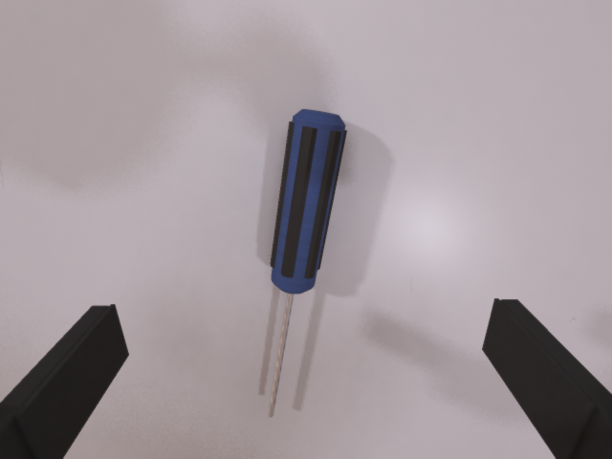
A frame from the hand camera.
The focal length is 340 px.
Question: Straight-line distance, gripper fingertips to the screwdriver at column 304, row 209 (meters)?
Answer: About 0.050 m.

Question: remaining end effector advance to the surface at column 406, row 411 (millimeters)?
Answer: About 68 mm.

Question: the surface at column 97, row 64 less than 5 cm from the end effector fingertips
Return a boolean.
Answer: False

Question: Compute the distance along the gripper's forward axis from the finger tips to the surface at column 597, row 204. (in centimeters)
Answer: About 7.2 cm.

